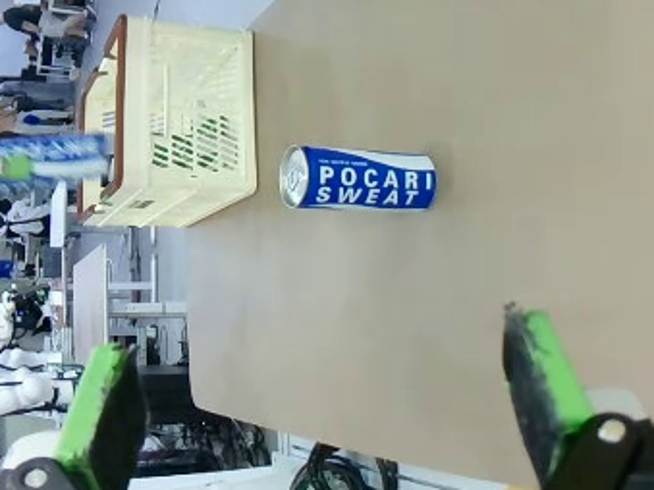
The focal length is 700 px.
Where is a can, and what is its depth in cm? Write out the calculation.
Location: (359, 178)
Edges: (358, 151), (358, 209)
Size in the image = 209 - 151 = 58 px
Real size ~ 4.9 cm
Distance from the camera = focal length * real size / size in the image = 700 * 4.9 / 58 = 59.1 cm
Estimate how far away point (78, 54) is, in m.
5.177
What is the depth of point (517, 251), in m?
0.544
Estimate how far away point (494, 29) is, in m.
0.575
